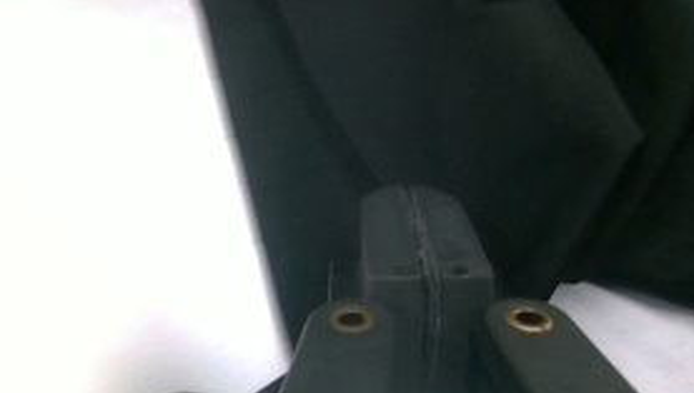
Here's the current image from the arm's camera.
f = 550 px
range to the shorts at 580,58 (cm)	11.8
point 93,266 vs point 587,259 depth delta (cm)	2.0
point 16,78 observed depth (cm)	14.7
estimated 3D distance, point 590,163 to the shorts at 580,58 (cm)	2.8
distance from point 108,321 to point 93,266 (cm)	1.4
